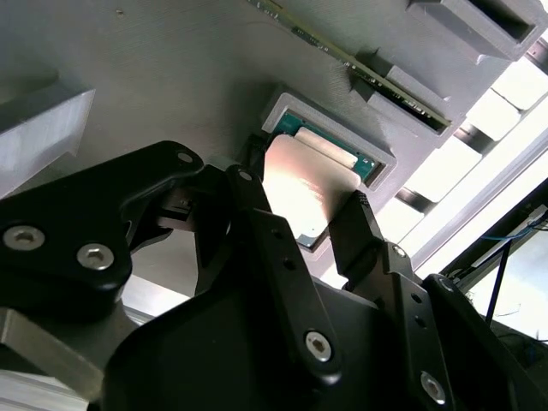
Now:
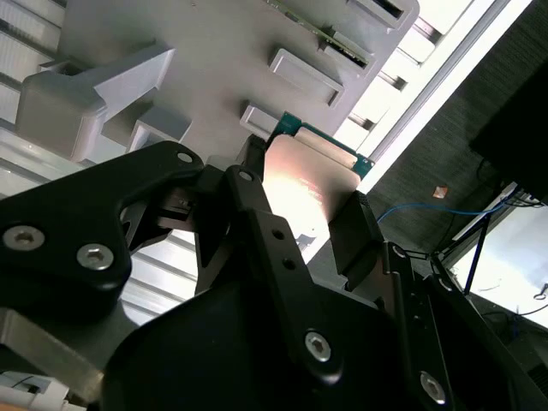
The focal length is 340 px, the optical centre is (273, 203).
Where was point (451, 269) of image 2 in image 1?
[467, 294]
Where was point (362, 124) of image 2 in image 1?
[413, 203]
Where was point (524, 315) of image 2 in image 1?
[544, 341]
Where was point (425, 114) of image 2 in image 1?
[518, 189]
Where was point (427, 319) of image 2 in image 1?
on the gripper
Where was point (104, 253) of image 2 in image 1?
on the gripper
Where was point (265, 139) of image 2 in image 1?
hidden
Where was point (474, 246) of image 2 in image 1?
[495, 267]
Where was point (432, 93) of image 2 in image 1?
[536, 159]
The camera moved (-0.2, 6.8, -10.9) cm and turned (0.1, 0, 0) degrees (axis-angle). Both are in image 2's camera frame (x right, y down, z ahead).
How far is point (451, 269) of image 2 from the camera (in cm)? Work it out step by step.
Same point in image 1: (467, 294)
Lens distortion: small
Corrected for the turn = (467, 294) rotated by (-0.1, 0, 0) degrees = (467, 295)
Disparity in y = 295 - 269 = 26 px
Pixels from centre = 295 - 203 = 92 px
Depth = (focal length × move down - pixels from centre × move ahead) / disparity = (340 × 6.8 - 92 × (-10.9)) / 26 = (2312 - (-1002.8)) / 26 = 3314.8 / 26 = 127.5 cm
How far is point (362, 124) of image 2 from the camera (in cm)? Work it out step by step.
Same point in image 1: (413, 203)
Lens distortion: small
Corrected for the turn = (413, 203) rotated by (-0.1, 0, 0) degrees = (413, 204)
Disparity in y = 204 - 124 = 80 px
Pixels from centre = 204 - 203 = 1 px
Depth = (focal length × move down - pixels from centre × move ahead) / disparity = (340 × 6.8 - 1 × (-10.9)) / 80 = (2312 - (-10.9)) / 80 = 2322.9 / 80 = 29.0 cm
